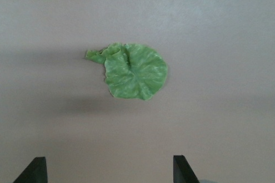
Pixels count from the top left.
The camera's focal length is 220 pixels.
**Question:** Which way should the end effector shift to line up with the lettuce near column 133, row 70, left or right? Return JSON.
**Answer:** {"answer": "right"}

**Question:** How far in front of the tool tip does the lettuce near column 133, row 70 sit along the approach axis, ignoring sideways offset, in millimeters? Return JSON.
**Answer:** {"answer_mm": 252}

